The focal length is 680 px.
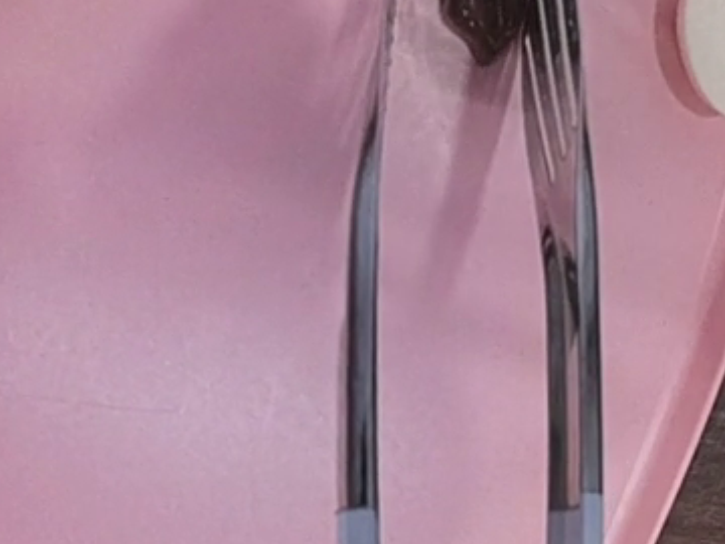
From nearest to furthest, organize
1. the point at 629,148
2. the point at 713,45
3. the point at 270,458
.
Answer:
the point at 713,45, the point at 629,148, the point at 270,458

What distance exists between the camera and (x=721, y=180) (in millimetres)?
159

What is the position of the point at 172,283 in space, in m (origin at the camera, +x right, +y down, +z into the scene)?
(-0.047, 0.002, 0.163)

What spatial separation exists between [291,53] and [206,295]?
6.0 centimetres

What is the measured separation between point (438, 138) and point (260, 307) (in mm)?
58

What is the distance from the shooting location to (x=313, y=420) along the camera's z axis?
0.573 feet

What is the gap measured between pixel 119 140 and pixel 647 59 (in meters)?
0.127

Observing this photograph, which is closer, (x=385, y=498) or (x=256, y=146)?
(x=256, y=146)

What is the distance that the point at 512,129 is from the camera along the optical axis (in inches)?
6.12

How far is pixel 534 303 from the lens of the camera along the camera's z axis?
168mm

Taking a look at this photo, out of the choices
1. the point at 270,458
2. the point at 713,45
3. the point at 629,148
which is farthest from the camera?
the point at 270,458

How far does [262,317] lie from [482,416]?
2.47 inches

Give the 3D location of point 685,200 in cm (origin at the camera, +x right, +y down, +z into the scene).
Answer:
(8.2, -1.9, 16.1)

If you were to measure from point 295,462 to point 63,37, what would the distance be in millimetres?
122

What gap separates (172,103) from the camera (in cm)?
15.1

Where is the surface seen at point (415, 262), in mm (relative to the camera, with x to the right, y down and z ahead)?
(13, -2, 164)

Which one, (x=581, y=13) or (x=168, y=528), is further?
(x=168, y=528)

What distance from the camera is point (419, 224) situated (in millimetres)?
161

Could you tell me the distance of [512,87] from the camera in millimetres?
153

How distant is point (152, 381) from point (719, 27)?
16.3 cm

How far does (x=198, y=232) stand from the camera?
0.160 meters

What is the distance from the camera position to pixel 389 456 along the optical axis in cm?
17.8

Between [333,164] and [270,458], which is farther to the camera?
[270,458]
